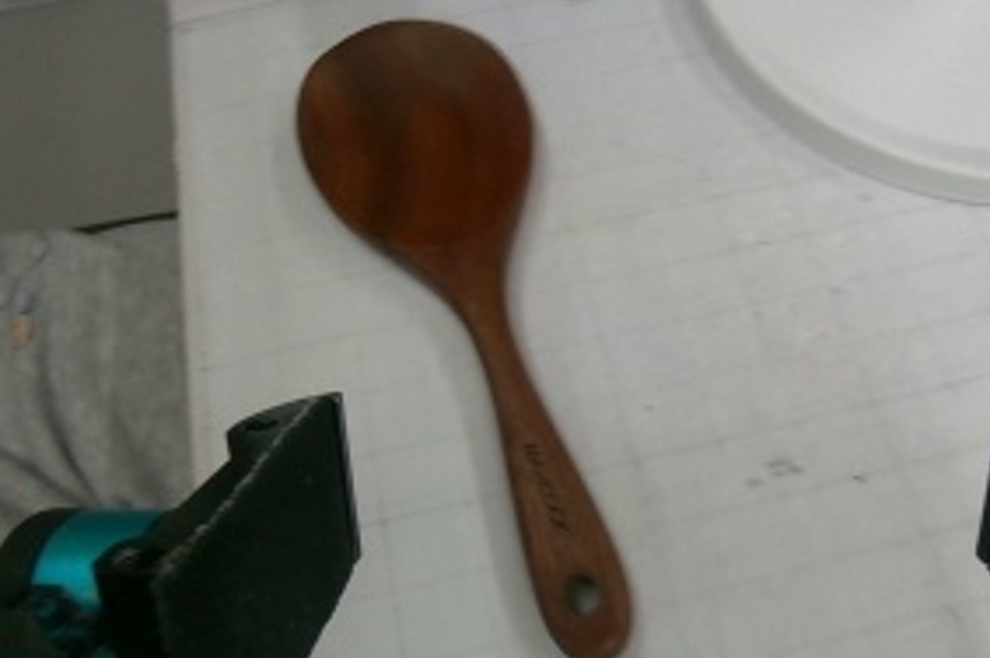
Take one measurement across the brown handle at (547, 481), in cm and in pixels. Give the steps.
Real size ≈ 1.8 cm
Edge pixels: (511, 492), (578, 473)
Size in pixels = √((578 − 511)² + (492 − 473)²) = 70 px
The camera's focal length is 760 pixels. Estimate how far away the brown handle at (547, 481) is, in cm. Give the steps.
Depth = focal length × real size ÷ size in pixels = 760 × 1.8 ÷ 70 = 19.5 cm
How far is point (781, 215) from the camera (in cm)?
23.9
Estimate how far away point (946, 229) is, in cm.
23.6
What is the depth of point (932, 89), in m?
0.24
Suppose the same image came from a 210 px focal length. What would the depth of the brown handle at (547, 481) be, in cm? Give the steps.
Depth = focal length × real size ÷ size in pixels = 210 × 1.8 ÷ 70 = 5.4 cm
